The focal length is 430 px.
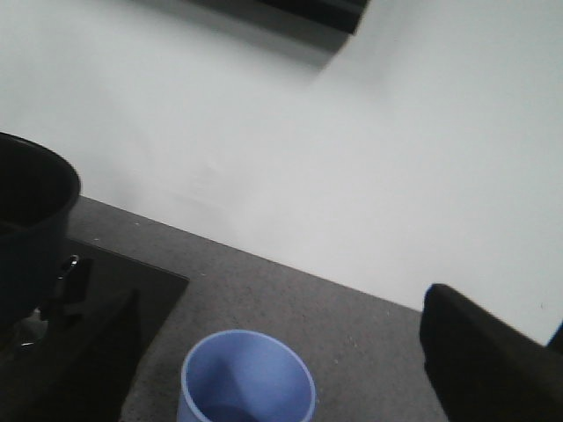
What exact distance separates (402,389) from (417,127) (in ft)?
0.961

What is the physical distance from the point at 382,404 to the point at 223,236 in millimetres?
295

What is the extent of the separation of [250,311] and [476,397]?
1.372ft

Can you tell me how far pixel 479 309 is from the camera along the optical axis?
9.7cm

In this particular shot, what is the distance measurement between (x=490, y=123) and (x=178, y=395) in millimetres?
434

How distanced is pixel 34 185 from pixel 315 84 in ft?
1.017

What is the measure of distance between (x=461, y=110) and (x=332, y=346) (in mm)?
306

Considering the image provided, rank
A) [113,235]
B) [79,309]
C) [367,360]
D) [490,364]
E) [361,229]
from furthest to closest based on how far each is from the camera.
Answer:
[361,229], [113,235], [367,360], [79,309], [490,364]

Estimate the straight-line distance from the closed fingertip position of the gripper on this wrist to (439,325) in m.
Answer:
0.039

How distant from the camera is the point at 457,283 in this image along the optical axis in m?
0.587

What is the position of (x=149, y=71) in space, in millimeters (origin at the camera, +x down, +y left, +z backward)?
(-158, 165, -526)

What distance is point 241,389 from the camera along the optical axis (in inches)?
12.12

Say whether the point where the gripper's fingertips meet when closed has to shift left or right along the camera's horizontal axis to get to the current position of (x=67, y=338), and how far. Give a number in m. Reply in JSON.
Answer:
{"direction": "left", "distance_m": 0.044}

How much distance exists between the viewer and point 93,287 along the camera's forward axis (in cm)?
44.3

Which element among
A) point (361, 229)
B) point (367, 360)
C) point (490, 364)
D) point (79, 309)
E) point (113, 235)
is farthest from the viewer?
point (361, 229)

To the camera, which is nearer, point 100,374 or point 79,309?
point 100,374

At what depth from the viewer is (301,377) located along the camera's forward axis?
28.5cm

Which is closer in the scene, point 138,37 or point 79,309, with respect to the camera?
point 79,309

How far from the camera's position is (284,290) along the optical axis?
54.2 cm

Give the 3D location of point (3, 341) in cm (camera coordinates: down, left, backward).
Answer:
(10.5, 21.2, -32.7)

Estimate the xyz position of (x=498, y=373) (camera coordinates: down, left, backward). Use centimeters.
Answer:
(3.2, -4.0, -8.1)

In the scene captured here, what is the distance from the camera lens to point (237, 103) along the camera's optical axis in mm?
528

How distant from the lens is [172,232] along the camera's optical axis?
22.62 inches

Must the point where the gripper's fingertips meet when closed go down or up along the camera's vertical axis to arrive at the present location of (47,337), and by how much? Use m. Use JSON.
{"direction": "down", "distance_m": 0.080}

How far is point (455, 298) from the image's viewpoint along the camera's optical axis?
10.2 cm

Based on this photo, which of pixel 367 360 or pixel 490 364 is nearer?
pixel 490 364

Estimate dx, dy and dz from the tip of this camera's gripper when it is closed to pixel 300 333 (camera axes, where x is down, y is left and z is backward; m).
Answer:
(0.116, -0.017, -0.368)
